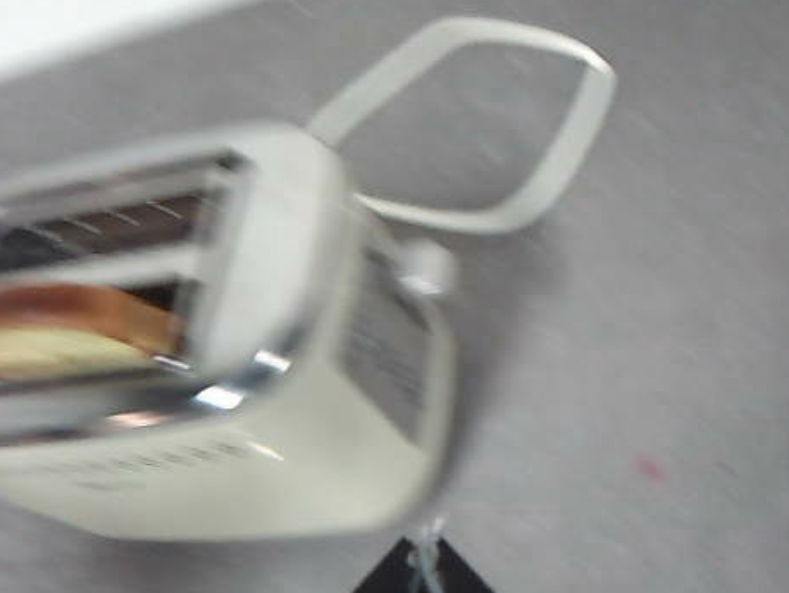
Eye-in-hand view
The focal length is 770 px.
1. How far are the fingers' ends from the toaster? Round it.
18 centimeters
